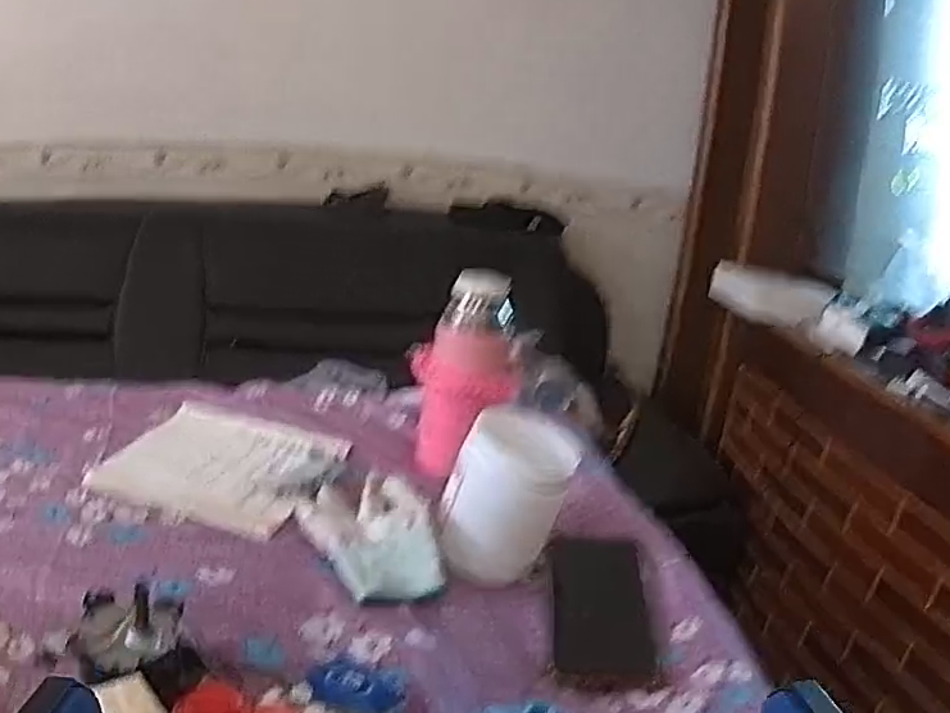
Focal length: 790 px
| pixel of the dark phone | (605, 609) |
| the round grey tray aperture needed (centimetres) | round grey tray not found |
